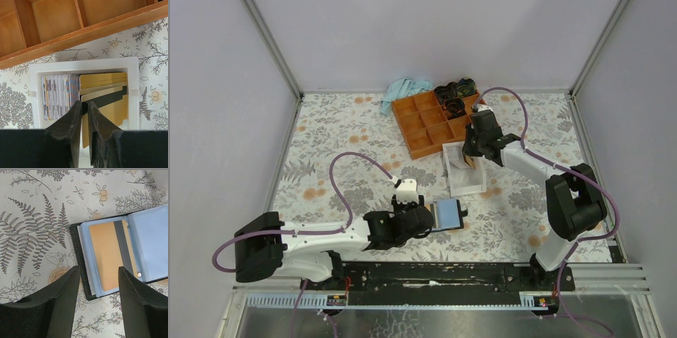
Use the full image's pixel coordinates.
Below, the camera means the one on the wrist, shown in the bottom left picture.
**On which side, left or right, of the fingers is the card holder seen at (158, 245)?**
Right

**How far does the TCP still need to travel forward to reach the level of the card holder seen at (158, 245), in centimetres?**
Approx. 6.5 cm

